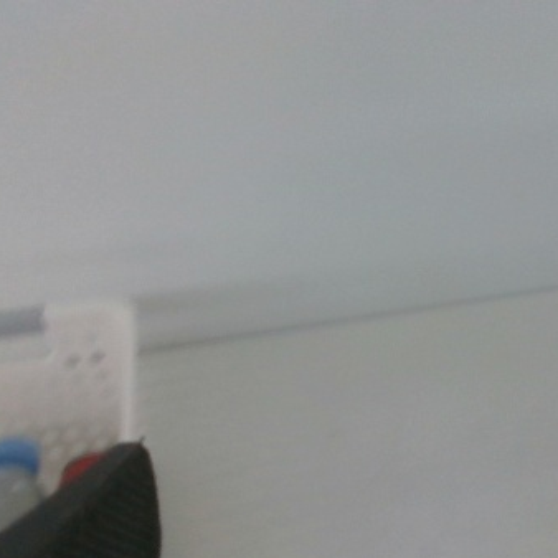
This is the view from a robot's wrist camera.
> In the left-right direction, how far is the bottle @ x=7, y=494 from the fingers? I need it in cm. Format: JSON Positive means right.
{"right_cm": -20.6}
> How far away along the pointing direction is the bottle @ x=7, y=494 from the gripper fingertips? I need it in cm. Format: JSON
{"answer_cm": 26.0}
